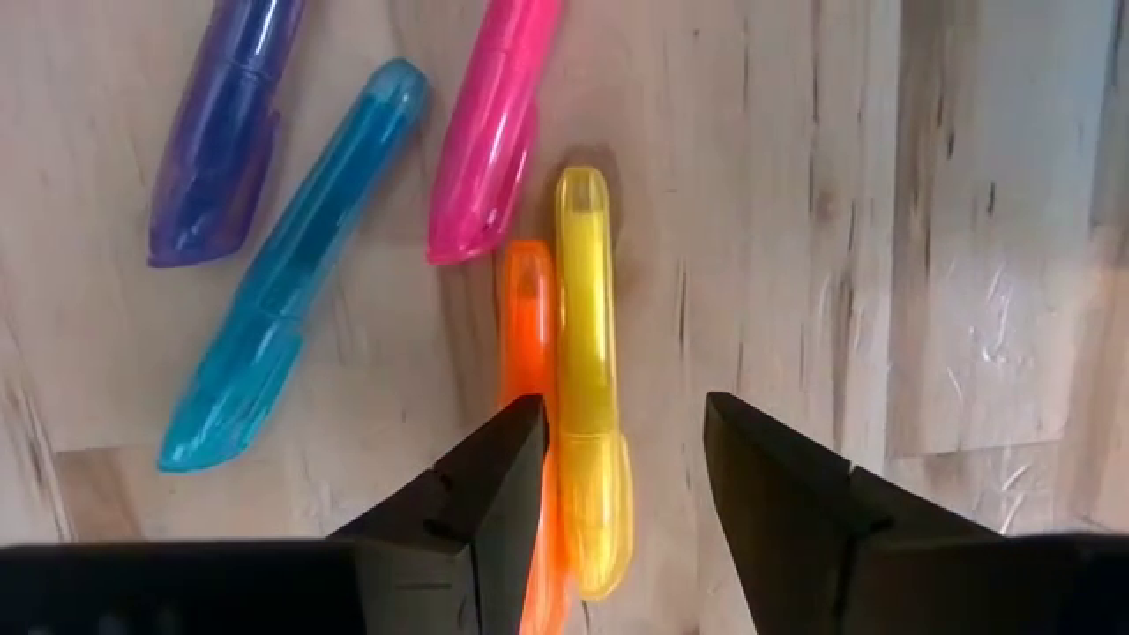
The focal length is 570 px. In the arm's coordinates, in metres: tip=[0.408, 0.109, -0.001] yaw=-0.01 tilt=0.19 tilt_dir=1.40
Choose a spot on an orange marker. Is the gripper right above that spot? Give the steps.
Orange marker: pixel (526, 336)
Spot straight below the gripper: (627, 405)
Gap right in the picture ≈ -0.020 m
Gap up in the picture ≈ 0.014 m
Picture right, in the arm's axes = (cos(yaw), sin(yaw)) = (cos(-0.01), sin(-0.01)) = (1.000, -0.010)
Picture up, in the arm's axes = (-sin(yaw), cos(yaw)) = (0.010, 1.000)
Move = gap right × picture right + gap up × picture up = -0.020 × (1.000, -0.010) + 0.014 × (0.010, 1.000) = (-0.020, 0.014) m
Target = tip + move = (0.408, 0.109) + (-0.020, 0.014) = (0.388, 0.123) m
Length of the move = √((-0.020)² + 0.014²) = 0.024 m
Lined up (within 0.02 m)? 0.024 ≥ 0.02, so no
